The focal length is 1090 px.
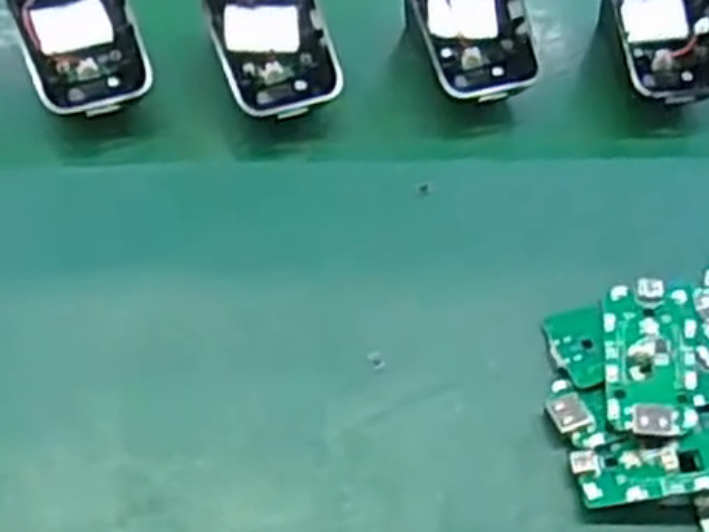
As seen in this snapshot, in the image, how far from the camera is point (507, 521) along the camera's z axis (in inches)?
13.86

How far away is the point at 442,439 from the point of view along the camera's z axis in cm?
36.3

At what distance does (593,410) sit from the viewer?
367mm

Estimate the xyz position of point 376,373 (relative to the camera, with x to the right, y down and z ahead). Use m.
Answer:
(0.007, 0.038, 0.376)

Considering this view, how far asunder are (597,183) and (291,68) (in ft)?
0.430

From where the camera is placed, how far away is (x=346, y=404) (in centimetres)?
36.7

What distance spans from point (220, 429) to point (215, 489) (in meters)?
0.022

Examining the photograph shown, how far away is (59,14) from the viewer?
0.444m

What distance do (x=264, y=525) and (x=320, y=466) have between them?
0.027 m

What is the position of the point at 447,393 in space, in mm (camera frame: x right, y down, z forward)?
(32, 45, 374)

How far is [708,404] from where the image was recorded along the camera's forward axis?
1.188 ft

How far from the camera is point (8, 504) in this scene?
0.341m

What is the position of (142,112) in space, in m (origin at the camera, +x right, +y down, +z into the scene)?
(-0.086, -0.061, 0.448)

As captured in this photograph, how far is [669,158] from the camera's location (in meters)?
0.462

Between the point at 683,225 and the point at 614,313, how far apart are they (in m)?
0.063

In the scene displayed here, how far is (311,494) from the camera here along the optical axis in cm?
34.9
